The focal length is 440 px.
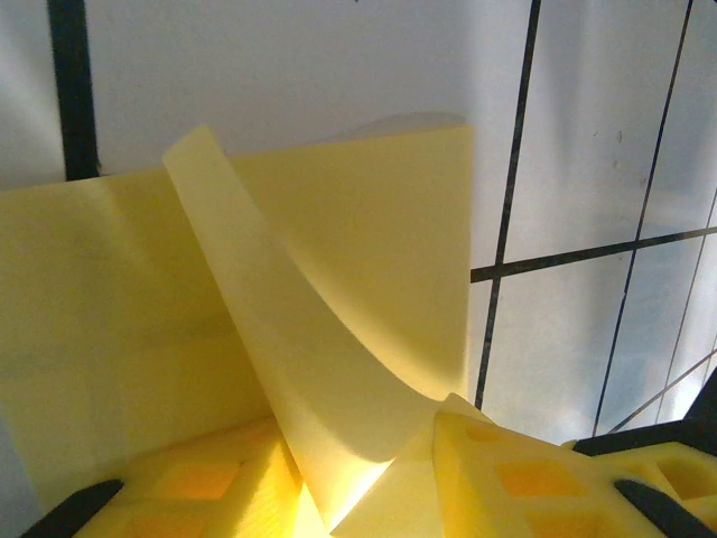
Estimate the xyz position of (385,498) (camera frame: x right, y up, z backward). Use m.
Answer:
(0.007, -0.050, -0.098)

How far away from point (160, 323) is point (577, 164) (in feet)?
0.426

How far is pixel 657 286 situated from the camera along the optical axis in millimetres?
217

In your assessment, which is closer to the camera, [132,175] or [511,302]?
[132,175]

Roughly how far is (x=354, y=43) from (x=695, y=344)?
0.327m

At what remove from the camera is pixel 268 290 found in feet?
0.236

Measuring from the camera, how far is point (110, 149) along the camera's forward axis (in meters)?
0.060

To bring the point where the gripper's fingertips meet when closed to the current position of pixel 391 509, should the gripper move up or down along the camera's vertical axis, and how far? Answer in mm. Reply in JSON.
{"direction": "down", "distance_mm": 20}

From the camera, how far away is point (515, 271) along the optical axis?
13.2 centimetres

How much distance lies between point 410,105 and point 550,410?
0.137 meters

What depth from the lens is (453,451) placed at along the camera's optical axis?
0.077 metres

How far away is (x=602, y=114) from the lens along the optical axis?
142 mm

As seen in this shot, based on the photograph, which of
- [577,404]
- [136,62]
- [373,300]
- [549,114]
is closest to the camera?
[136,62]

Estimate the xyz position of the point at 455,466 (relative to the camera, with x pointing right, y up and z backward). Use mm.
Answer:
(17, -33, -75)

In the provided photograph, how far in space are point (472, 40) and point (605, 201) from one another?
9.2 centimetres

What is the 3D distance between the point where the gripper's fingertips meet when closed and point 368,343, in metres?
0.019

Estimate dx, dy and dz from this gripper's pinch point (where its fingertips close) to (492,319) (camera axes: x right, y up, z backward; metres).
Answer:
(0.039, 0.020, -0.037)

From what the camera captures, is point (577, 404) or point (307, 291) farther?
point (577, 404)

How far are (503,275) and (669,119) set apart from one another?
11.5 cm

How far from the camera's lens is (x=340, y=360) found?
82 mm

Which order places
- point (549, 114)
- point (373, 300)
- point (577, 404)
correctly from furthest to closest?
1. point (577, 404)
2. point (549, 114)
3. point (373, 300)

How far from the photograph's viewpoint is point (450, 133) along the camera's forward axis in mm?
100

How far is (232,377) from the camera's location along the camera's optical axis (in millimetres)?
80

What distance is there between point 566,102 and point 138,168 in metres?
0.117

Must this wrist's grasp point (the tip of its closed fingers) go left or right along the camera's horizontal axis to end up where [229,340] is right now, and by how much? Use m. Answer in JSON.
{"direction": "left", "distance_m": 0.024}

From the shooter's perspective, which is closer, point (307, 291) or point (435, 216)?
point (307, 291)

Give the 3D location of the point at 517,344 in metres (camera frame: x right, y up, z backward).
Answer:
(0.052, -0.024, -0.143)
